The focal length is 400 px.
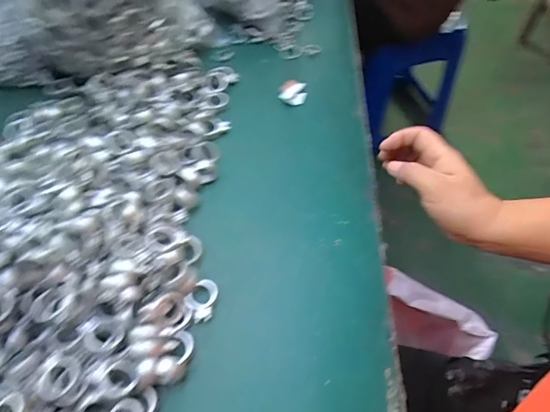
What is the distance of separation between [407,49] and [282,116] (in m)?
0.671

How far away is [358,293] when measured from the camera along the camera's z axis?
0.356 metres

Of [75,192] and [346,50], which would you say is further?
[346,50]

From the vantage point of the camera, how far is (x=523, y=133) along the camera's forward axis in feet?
4.148

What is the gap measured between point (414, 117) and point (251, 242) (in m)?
1.111

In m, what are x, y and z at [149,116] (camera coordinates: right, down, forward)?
(-0.134, -0.096, 0.425)

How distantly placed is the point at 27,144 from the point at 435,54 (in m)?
0.949

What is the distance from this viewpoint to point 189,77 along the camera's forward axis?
48.2cm

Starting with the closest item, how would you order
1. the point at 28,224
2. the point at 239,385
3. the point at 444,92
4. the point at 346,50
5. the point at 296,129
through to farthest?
the point at 239,385, the point at 28,224, the point at 296,129, the point at 346,50, the point at 444,92

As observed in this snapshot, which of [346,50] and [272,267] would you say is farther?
[346,50]

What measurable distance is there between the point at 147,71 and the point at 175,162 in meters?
0.132

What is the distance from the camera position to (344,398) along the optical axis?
1.006 feet

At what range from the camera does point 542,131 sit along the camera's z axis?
1257mm

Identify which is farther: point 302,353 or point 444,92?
point 444,92

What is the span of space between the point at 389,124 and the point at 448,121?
0.197m

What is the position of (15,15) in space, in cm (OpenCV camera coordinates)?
(-31.7, -23.3, 48.8)

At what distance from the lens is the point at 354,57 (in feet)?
1.704

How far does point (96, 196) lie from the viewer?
0.380 metres

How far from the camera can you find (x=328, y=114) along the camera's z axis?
0.470m

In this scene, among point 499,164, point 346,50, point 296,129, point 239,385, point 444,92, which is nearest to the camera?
point 239,385

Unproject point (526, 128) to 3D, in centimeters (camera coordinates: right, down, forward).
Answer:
(79.4, -24.4, 126.1)

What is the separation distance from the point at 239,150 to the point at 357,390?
0.273 meters

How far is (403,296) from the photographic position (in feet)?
2.062
